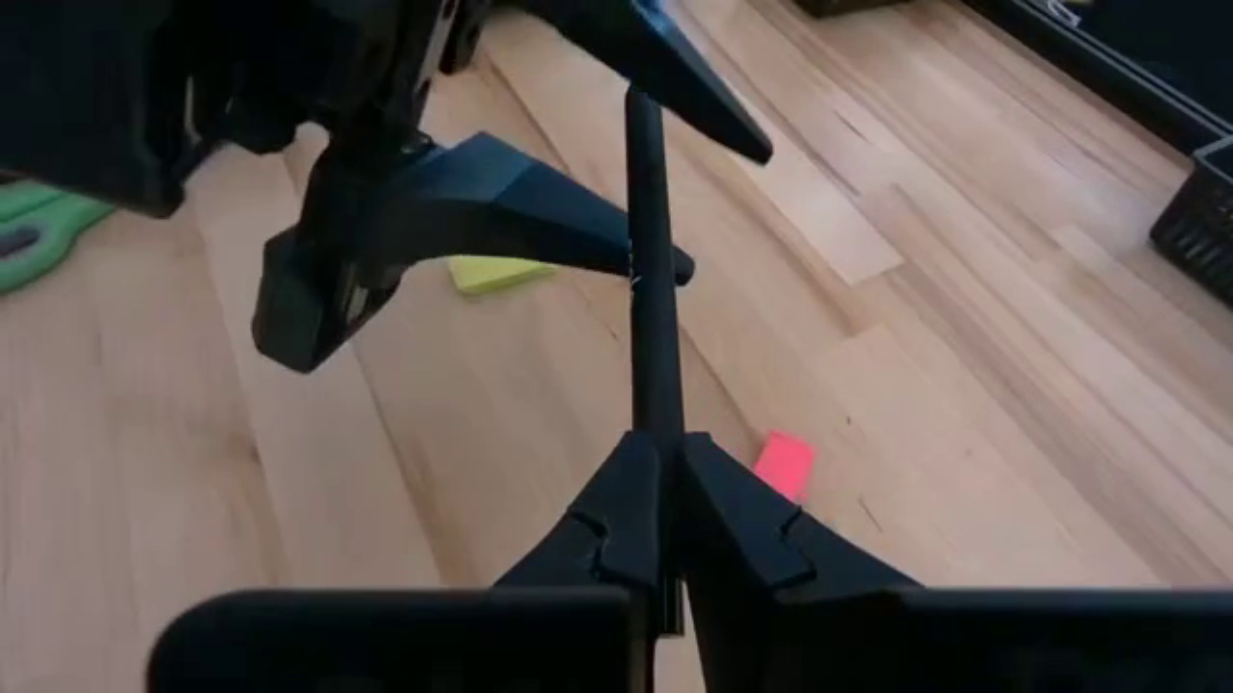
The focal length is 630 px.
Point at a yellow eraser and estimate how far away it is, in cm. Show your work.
Position in the image: (486, 276)
Edges: (451, 276), (542, 276)
Size in the image = 542 - 451 = 91 px
True size ≈ 4.2 cm
Distance from the camera = focal length × true size / size in the image = 630 × 4.2 / 91 = 29.1 cm
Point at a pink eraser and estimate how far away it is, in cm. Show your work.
Position in the image: (785, 461)
Edges: (762, 454), (807, 475)
Size in the image = √((807 - 762)² + (475 - 454)²) = 50 px
True size ≈ 2.0 cm
Distance from the camera = focal length × true size / size in the image = 630 × 2.0 / 50 = 25.2 cm
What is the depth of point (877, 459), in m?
0.266
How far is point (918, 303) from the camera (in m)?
0.317
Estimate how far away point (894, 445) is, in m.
0.270
